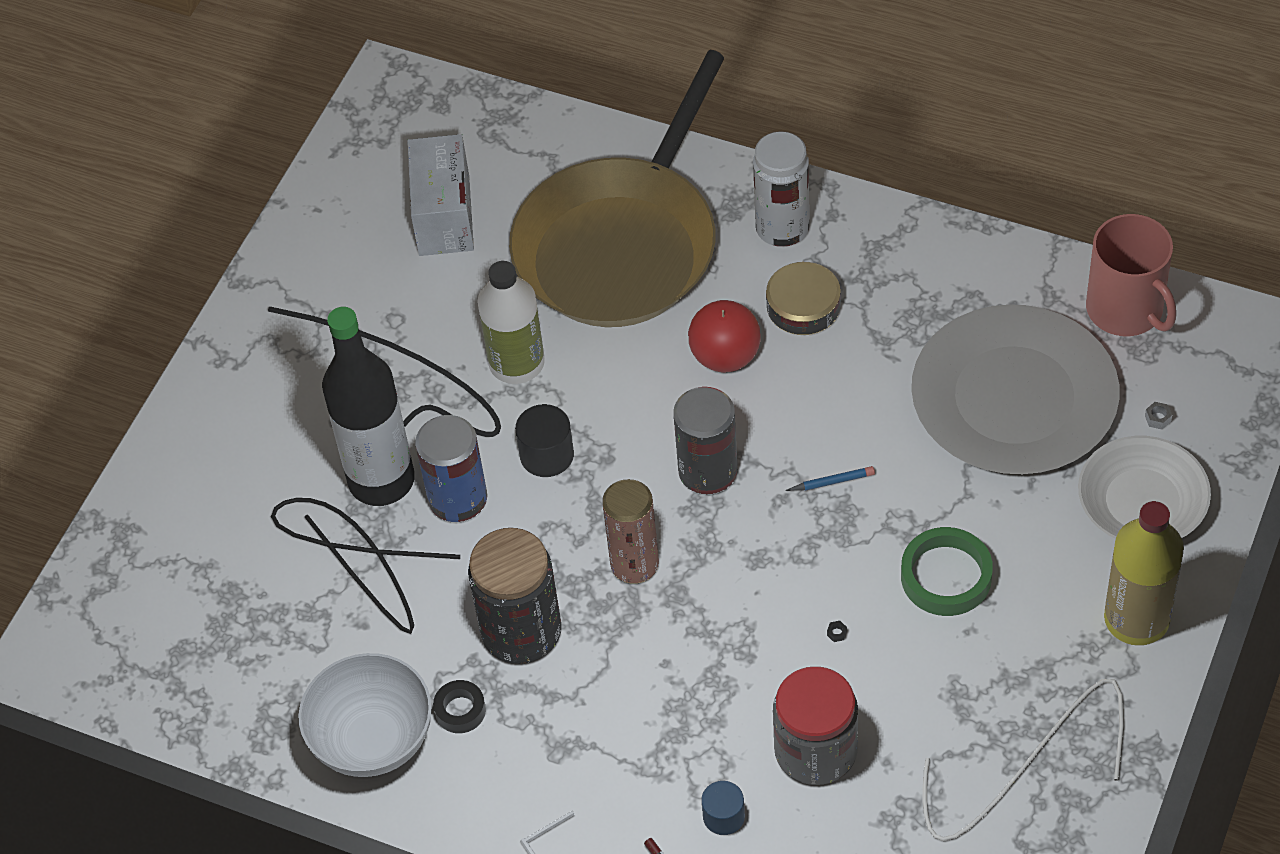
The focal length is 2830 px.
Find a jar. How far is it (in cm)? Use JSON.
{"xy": [781, 189], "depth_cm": 321.5}
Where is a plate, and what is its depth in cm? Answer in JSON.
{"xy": [1143, 480], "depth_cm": 309.6}
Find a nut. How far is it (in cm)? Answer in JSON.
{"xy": [836, 626], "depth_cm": 301.5}
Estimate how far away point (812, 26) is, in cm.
431.8
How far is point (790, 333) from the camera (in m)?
3.240
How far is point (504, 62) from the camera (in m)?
4.313
